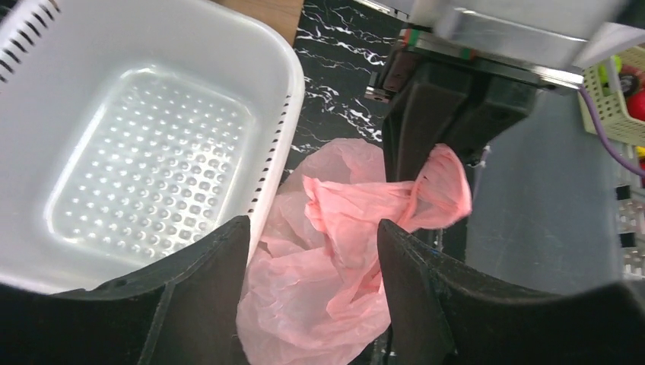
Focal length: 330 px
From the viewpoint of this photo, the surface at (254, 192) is 35.0 cm away.
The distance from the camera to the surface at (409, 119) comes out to 16.3 cm.
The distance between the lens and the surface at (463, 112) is 15.3 cm.
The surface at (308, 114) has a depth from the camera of 55.0 cm.
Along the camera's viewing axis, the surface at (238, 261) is 13.4 cm out.
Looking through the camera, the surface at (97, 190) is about 42.5 cm away.
